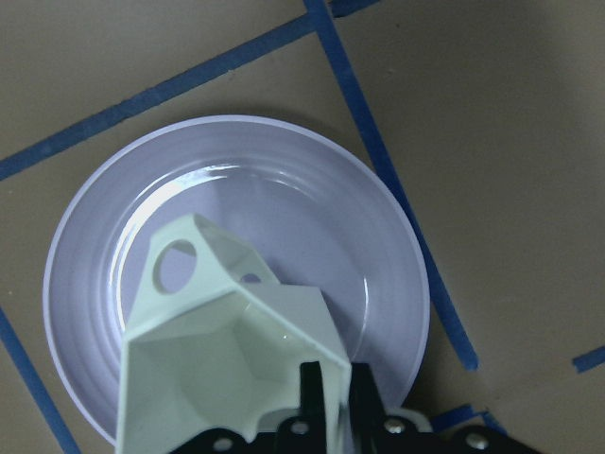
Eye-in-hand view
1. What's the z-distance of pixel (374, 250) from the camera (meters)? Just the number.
0.236
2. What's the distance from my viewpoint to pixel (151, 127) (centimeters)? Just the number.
23.9
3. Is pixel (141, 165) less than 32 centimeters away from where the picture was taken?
yes
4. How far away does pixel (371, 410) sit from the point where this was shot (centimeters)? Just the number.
12.4
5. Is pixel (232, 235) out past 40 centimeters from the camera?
no
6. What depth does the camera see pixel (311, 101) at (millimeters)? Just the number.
237
